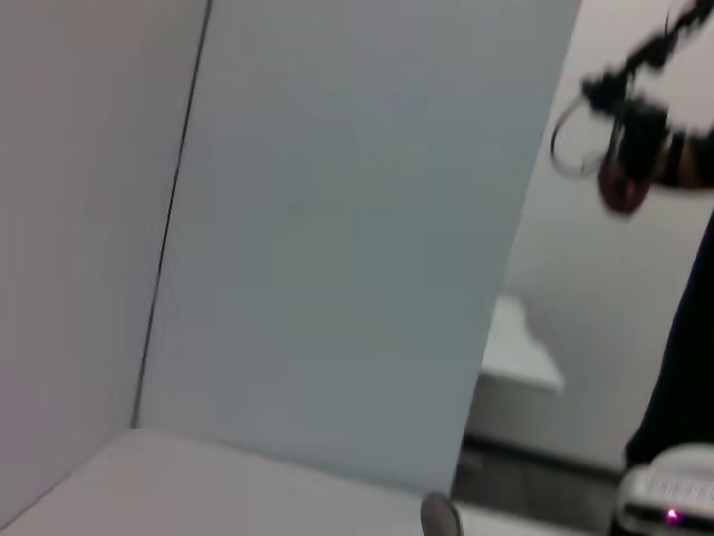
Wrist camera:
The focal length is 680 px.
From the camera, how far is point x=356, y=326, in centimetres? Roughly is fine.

around 79 centimetres

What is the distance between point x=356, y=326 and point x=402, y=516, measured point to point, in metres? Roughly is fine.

around 0.21 metres

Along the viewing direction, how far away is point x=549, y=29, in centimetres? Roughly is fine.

around 72 centimetres

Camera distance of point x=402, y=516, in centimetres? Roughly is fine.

around 75 centimetres

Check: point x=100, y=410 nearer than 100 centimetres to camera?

yep

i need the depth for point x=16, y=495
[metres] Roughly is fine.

around 0.61 metres

